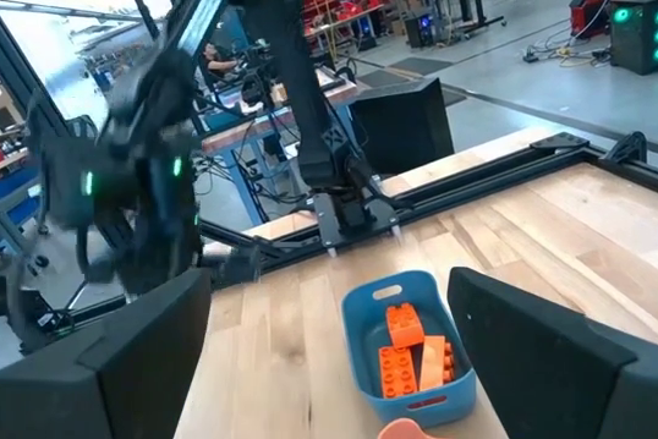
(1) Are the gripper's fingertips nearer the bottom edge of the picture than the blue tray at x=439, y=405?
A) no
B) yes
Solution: A
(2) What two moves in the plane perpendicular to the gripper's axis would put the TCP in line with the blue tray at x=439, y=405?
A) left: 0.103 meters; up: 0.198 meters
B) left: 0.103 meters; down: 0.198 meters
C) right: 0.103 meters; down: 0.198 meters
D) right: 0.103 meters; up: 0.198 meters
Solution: C
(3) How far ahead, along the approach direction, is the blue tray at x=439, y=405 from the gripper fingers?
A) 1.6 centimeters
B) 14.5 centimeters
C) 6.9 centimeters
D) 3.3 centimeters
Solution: B
